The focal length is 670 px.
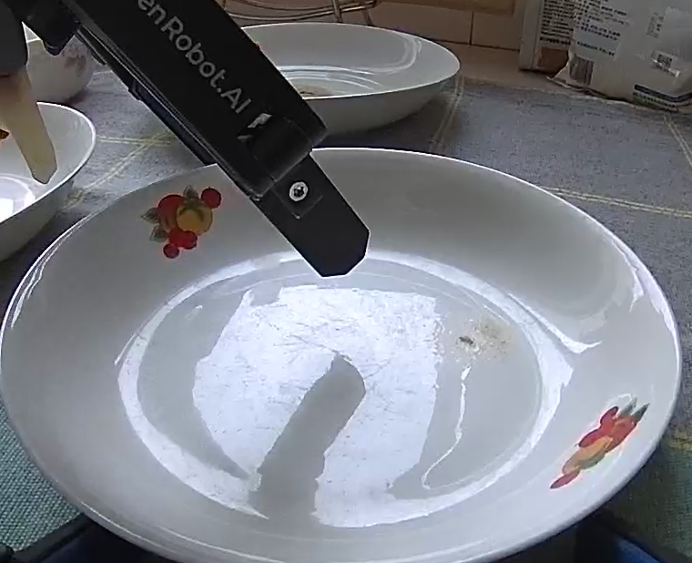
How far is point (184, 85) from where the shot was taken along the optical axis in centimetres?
12.4

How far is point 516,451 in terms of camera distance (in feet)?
0.514

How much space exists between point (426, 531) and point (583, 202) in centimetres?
20.5

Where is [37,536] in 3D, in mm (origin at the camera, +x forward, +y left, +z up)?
(144, 75, -60)

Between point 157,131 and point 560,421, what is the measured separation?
0.283 metres

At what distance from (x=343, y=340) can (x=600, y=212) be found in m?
0.152

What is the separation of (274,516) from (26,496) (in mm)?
68

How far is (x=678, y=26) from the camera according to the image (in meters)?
0.392

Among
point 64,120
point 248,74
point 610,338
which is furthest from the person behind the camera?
point 64,120

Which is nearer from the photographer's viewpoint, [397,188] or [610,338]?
[610,338]

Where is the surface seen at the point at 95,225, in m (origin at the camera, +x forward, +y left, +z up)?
(0.207, 0.080, 0.019)

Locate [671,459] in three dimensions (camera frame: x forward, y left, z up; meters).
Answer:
(0.165, -0.089, -0.047)

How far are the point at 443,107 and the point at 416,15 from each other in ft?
0.609

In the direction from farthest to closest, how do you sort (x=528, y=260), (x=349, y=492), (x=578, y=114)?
(x=578, y=114)
(x=528, y=260)
(x=349, y=492)

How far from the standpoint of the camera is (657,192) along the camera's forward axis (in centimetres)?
31.0

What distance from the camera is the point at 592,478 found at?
0.397ft

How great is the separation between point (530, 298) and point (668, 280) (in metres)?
0.075

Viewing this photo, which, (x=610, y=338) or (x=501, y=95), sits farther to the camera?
(x=501, y=95)

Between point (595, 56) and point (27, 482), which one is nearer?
point (27, 482)

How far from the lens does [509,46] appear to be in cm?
54.6

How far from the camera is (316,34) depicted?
1.461 feet

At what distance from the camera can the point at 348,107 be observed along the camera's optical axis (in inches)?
12.35

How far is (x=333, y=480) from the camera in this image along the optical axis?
0.157 m
